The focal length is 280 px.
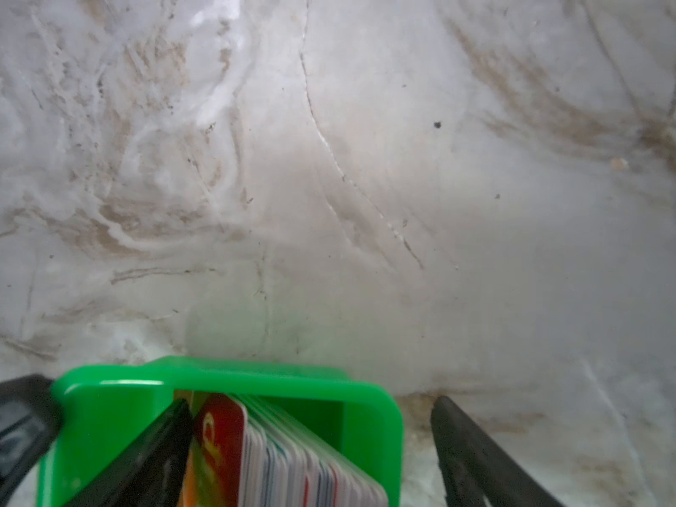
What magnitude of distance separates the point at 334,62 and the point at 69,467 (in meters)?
0.158

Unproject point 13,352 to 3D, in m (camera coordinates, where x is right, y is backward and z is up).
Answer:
(-0.165, -0.130, -0.047)

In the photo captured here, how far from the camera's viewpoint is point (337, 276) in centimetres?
11.9

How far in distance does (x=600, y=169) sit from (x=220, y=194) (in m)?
0.150

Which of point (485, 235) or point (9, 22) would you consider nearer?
point (485, 235)

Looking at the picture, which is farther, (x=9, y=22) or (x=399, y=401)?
(x=9, y=22)

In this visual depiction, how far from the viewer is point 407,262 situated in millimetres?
117

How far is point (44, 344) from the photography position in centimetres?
12.9

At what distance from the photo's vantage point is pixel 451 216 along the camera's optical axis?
0.382 ft

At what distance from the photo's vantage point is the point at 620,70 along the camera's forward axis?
114mm

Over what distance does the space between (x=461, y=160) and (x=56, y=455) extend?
15.4 centimetres

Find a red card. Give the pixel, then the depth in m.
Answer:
(221,439), 0.077 m

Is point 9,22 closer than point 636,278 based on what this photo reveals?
No

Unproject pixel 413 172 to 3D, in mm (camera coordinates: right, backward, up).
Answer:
(30, -118, 31)

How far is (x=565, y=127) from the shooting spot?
11.4 cm

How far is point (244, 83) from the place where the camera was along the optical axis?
0.413 feet

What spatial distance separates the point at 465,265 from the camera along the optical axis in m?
0.115

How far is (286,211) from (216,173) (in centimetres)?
3.7
